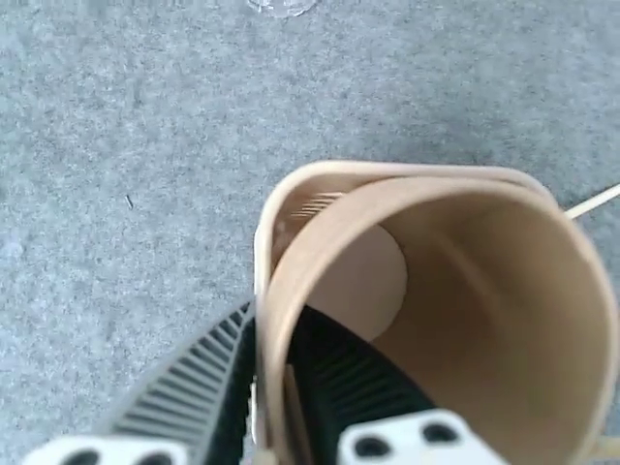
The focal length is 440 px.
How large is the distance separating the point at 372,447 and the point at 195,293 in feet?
0.612

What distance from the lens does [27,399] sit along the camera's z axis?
0.809 feet

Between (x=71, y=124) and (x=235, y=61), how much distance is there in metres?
0.099

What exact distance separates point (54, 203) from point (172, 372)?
7.67 inches

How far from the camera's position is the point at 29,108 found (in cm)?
25.0

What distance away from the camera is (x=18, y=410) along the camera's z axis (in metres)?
0.247

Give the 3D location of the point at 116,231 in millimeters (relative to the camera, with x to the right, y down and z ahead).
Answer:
(-102, 2, 247)

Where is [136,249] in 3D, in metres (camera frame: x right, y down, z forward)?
(-0.091, 0.013, 0.247)

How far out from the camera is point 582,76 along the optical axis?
0.797 feet

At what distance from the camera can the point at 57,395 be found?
0.246 m

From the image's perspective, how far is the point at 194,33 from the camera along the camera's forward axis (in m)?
0.248

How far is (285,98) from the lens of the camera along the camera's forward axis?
246mm

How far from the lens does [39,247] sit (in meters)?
0.248

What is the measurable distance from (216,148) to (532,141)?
174 mm

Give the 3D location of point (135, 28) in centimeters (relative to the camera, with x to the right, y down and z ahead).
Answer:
(-9.2, -11.2, 24.9)

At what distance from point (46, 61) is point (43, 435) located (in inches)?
8.28

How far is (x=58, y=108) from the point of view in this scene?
249 mm

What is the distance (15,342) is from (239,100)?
184mm
